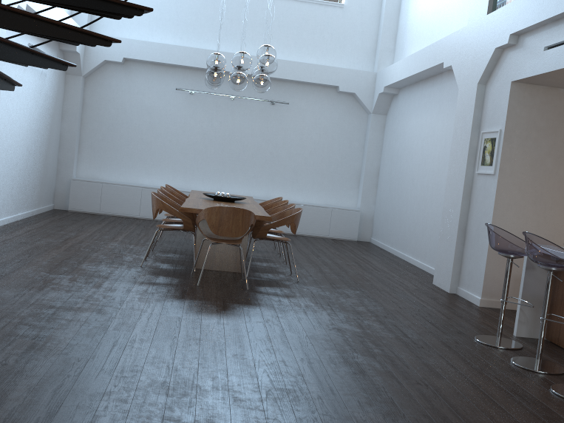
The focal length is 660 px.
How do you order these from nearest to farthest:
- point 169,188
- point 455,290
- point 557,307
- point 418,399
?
1. point 418,399
2. point 557,307
3. point 455,290
4. point 169,188

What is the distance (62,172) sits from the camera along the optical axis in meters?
12.4

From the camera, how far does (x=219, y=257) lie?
765cm

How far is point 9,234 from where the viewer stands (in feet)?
28.1

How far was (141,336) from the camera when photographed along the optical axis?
180 inches

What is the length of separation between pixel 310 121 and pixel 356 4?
2503 millimetres

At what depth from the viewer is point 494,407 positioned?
3937 millimetres

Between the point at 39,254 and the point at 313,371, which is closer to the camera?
the point at 313,371

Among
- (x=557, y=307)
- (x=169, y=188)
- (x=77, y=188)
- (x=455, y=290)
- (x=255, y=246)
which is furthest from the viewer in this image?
(x=77, y=188)

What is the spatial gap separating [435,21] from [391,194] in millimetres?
3139

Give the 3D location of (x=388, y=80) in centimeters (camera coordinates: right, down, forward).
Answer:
(195, -240, 1198)

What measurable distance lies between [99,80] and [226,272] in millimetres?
6653

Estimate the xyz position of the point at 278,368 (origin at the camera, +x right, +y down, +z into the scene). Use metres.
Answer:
(-0.02, 1.01, 4.21)

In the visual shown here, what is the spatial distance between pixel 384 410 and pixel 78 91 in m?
10.3

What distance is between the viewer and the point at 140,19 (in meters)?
12.7

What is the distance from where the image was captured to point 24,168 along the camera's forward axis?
1024 centimetres

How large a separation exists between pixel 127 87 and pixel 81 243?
16.6 feet

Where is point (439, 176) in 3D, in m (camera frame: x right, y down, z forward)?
(2.32, -0.52, 9.63)

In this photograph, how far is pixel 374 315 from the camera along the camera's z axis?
619cm

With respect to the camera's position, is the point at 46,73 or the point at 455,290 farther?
the point at 46,73

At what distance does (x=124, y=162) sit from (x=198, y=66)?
235 centimetres

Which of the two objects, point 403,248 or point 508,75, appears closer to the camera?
point 508,75

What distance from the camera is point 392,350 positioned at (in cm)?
500
